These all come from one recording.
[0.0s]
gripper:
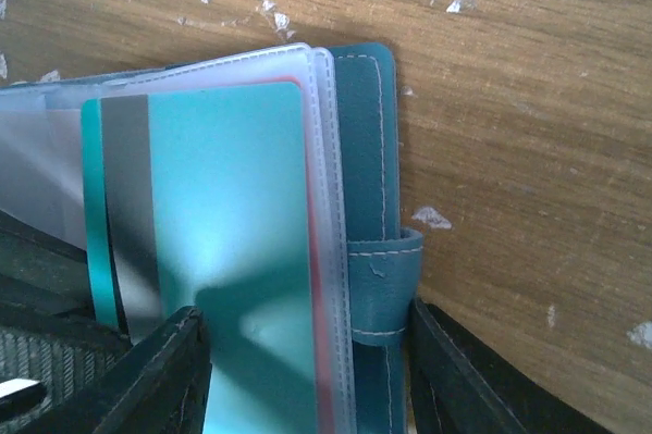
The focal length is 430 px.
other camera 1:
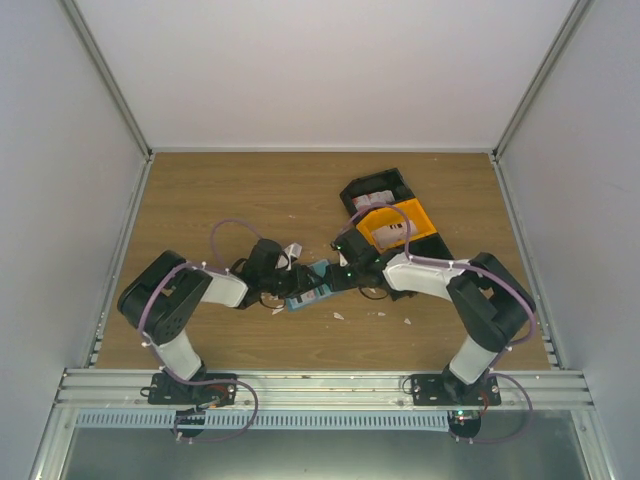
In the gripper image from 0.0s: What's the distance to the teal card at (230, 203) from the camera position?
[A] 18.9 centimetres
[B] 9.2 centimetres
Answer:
[B]
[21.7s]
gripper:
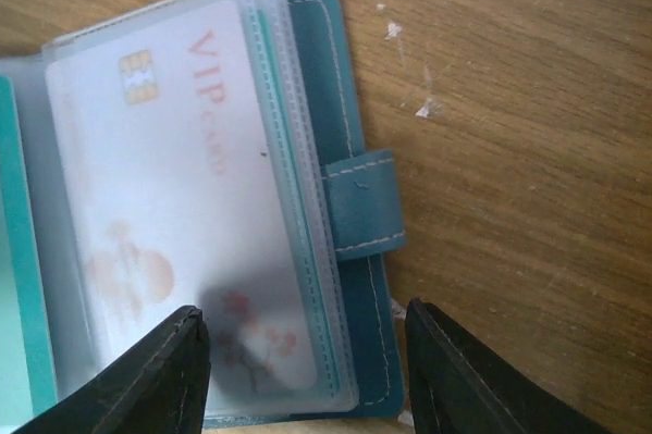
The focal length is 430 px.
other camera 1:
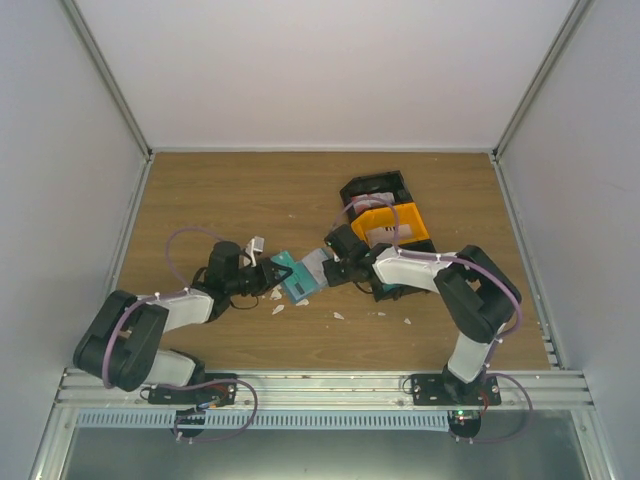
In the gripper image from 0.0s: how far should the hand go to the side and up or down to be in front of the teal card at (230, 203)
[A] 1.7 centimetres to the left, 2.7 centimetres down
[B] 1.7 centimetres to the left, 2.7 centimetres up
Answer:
[B]
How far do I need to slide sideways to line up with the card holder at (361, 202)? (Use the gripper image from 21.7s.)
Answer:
1.2 centimetres to the right
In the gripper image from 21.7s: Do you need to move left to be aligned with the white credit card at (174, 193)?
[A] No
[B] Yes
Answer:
[B]
